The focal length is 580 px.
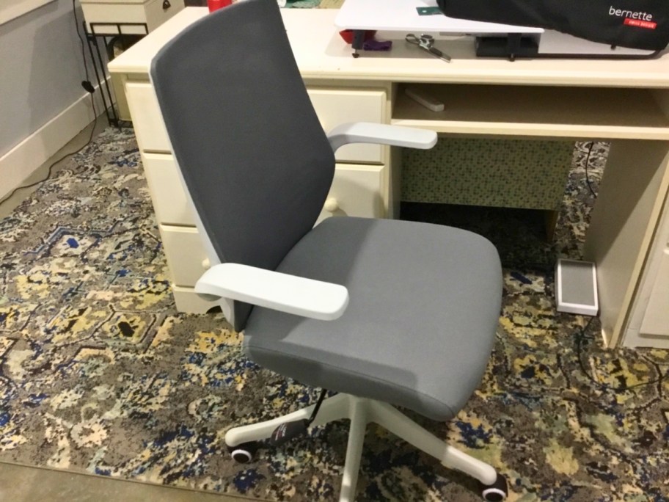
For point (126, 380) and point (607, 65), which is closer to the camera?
point (607, 65)

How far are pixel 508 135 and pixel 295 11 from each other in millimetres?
749

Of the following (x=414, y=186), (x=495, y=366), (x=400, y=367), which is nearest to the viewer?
(x=400, y=367)

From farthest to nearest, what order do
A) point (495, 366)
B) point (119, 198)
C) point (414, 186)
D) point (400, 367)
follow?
point (119, 198), point (414, 186), point (495, 366), point (400, 367)

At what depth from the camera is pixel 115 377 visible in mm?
1531

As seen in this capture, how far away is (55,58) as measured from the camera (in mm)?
2623

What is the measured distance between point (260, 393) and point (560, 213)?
1275 millimetres

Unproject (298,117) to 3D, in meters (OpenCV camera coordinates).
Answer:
(-0.07, -0.26, 1.12)

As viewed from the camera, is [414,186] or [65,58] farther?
[65,58]

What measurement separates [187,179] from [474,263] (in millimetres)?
553

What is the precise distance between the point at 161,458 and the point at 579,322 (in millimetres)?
1176

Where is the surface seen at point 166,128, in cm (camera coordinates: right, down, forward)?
(-24, -18, 84)

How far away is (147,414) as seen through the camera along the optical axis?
4.69 ft

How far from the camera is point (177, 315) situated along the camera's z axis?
172cm

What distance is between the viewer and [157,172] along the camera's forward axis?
1.46 metres

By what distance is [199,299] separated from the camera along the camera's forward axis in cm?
167

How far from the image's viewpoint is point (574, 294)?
5.53ft

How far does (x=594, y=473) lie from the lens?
4.12 ft

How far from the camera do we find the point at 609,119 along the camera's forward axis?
4.25ft

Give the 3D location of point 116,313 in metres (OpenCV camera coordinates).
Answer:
(-0.66, 0.19, 1.74)

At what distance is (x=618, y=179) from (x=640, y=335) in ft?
1.41

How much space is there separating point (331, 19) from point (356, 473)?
1156 millimetres

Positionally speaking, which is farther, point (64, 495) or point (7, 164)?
point (7, 164)
